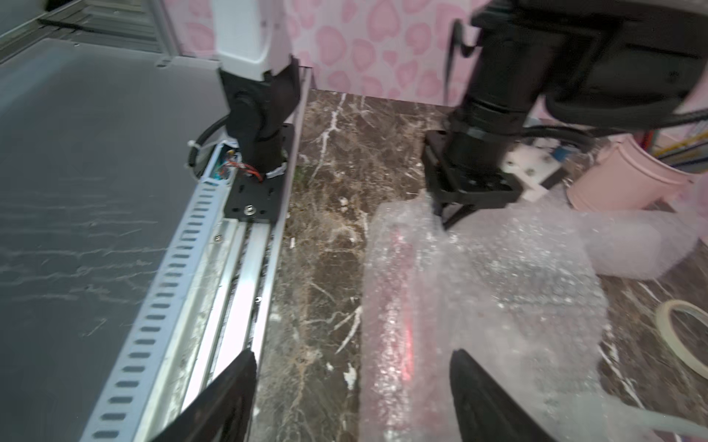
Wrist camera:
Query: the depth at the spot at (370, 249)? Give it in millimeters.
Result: approximately 320 millimeters
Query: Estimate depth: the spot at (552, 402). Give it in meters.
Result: approximately 0.257 meters
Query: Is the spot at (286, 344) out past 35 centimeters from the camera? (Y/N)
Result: N
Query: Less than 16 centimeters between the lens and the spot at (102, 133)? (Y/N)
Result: N
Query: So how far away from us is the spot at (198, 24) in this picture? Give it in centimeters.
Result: approximately 51.4 centimeters
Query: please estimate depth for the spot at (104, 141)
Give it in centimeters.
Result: approximately 37.6 centimeters
